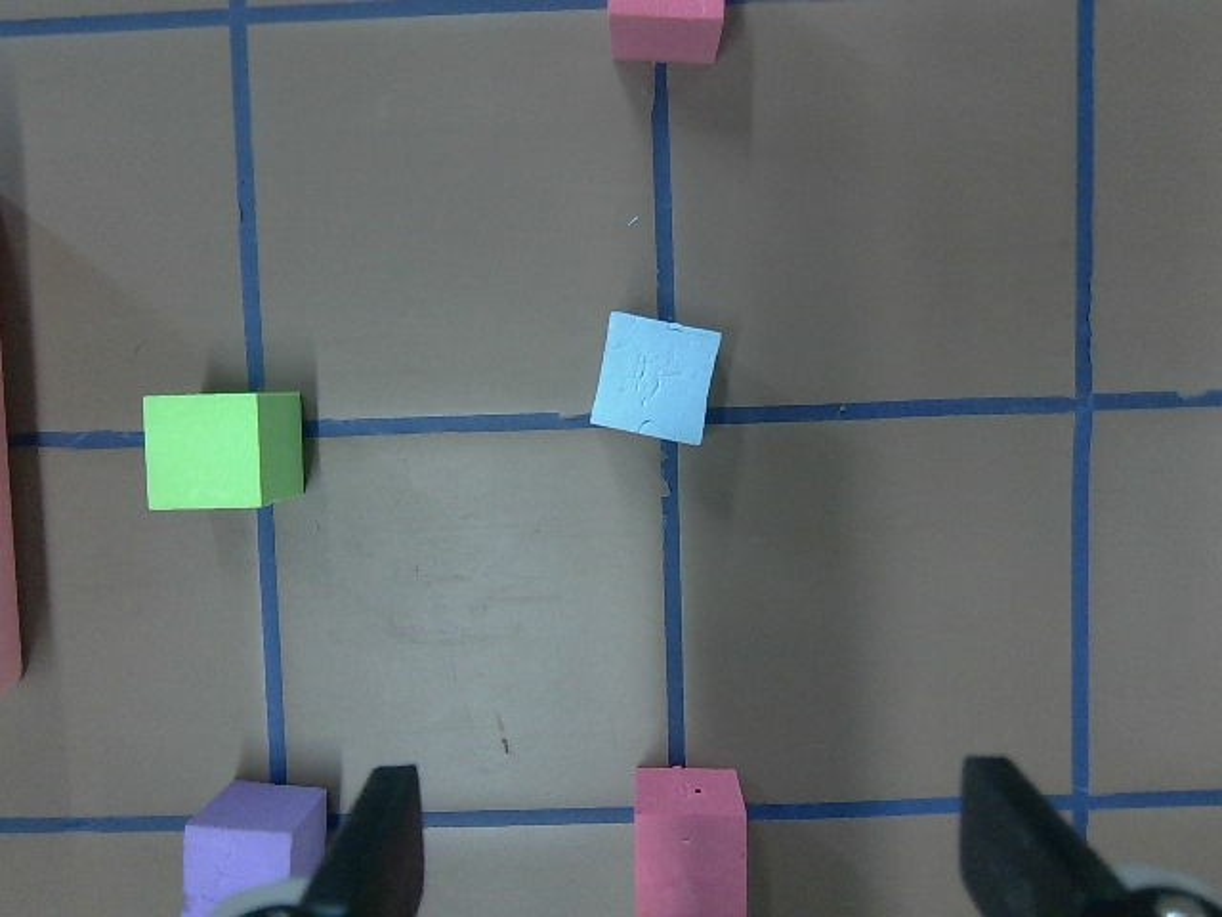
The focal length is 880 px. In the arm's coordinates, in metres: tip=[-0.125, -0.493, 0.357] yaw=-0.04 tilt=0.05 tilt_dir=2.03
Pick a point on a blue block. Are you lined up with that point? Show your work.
Blue block: pixel (655, 377)
Spot straight below the gripper: (652, 519)
Offset right in the image ≈ 0.002 m
Offset up in the image ≈ 0.082 m
Image right, in the arm's axes = (cos(yaw), sin(yaw)) = (cos(-0.04), sin(-0.04)) = (0.999, -0.040)
Image up, in the arm's axes = (-sin(yaw), cos(yaw)) = (0.040, 0.999)
Move = offset right × image right + offset up × image up = 0.002 × (0.999, -0.040) + 0.082 × (0.040, 0.999) = (0.005, 0.082) m
Target = tip + move = (-0.125, -0.493) + (0.005, 0.082) = (-0.120, -0.411) m
Distance to move = √(0.005² + 0.082²) = 0.082 m
Lined up (within 0.02 m)? 0.082 ≥ 0.02, so no
